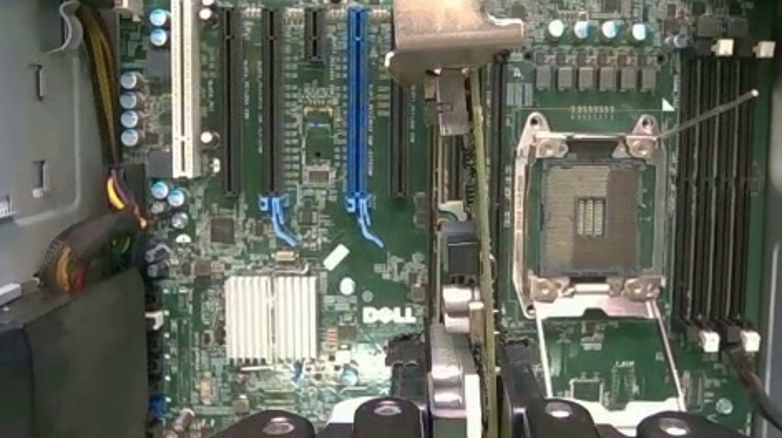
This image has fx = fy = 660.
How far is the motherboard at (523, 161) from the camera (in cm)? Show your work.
Actual span: about 30.4 cm
Edge pixels: (148, 176), (763, 152)
Span in pixels = sqrt((763 - 148)^2 + (176 - 152)^2) = 615 px
Depth = focal length * actual span / span in pixels = 660 * 30.4 / 615 = 32.6 cm
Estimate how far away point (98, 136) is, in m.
0.306
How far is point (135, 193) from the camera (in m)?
0.304
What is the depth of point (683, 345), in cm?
33.2
